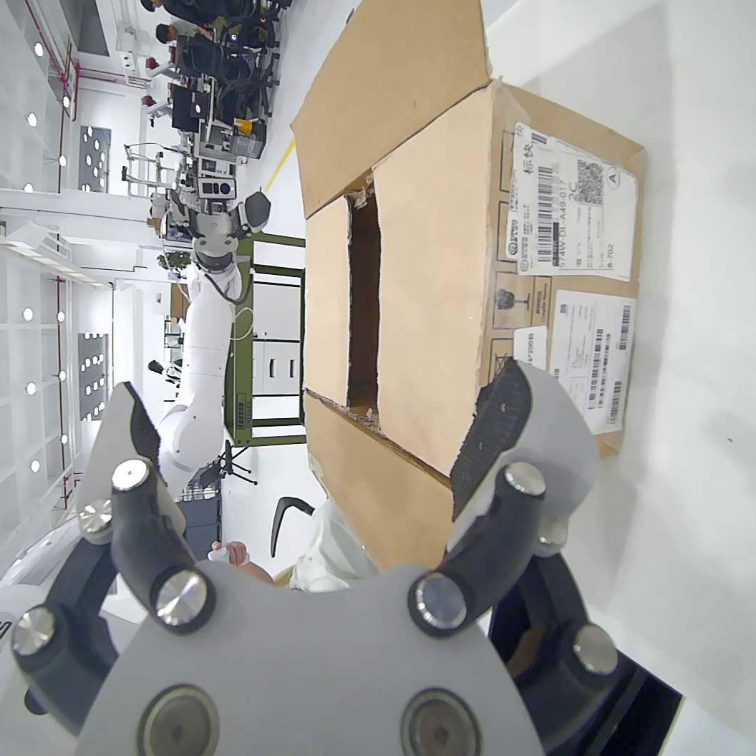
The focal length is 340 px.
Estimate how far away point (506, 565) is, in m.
0.06
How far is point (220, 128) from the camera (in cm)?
369.9
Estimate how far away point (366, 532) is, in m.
0.32
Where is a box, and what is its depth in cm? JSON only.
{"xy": [420, 292], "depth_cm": 24.3}
